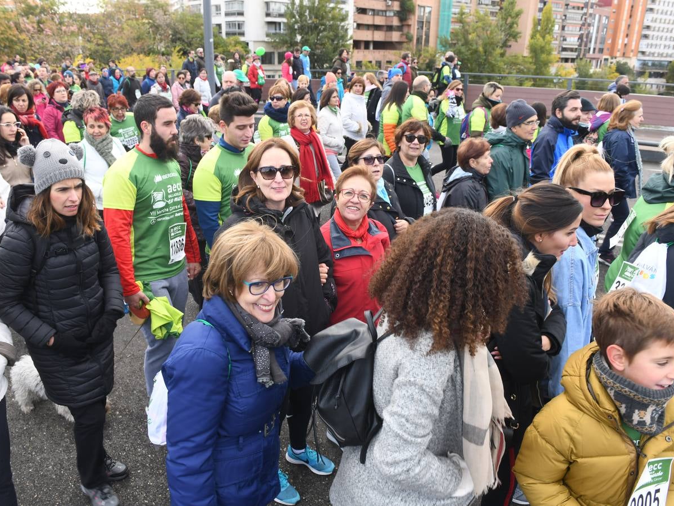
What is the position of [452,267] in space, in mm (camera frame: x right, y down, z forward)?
(358, 46, 1564)

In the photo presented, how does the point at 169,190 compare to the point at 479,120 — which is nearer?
the point at 169,190

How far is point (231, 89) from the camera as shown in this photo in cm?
719

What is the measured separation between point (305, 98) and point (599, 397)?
23.4 feet

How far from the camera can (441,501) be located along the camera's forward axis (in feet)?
5.35

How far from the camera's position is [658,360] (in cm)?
191

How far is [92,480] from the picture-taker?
276 centimetres

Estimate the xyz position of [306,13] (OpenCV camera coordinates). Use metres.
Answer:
(-4.47, -34.83, 72.89)

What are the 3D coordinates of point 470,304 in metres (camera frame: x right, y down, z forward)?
(0.41, 0.16, 1.55)

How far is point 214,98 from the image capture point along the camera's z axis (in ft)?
30.0

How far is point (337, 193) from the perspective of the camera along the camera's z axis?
3.14 m

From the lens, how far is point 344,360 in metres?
1.64

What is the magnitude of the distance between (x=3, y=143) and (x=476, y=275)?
4.64 m

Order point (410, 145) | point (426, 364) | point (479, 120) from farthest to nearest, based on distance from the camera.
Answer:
point (479, 120) > point (410, 145) > point (426, 364)

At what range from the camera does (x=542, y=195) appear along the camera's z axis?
2411 millimetres

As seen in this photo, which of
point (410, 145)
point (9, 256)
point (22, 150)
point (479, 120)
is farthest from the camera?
point (479, 120)

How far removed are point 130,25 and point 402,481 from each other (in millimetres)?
65209

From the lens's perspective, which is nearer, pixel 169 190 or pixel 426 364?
pixel 426 364

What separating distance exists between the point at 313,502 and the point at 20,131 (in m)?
4.32

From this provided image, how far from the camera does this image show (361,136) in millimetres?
8650

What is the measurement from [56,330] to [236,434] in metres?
1.24

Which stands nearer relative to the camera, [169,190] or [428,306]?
[428,306]

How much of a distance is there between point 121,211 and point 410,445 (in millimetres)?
2329
